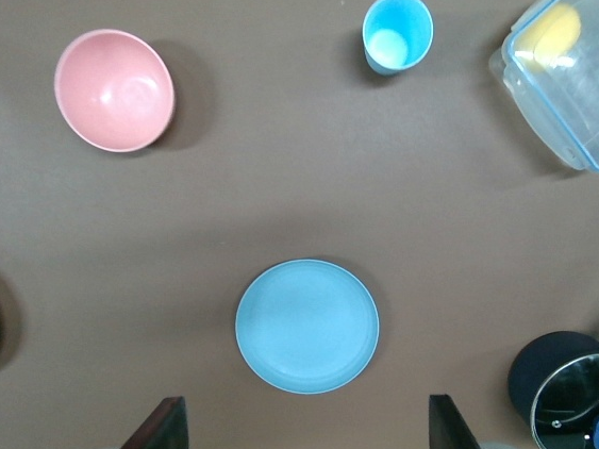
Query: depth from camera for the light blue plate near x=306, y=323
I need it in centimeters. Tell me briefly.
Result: Roughly 59.2 cm.
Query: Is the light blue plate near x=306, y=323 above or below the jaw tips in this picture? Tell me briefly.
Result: The light blue plate near x=306, y=323 appears above the jaw tips in the picture.
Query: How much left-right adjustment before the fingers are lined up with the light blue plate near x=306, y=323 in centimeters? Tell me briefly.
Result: It's 2.8 cm left.
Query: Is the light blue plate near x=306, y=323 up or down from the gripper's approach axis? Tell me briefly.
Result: It's down in the gripper's frame.
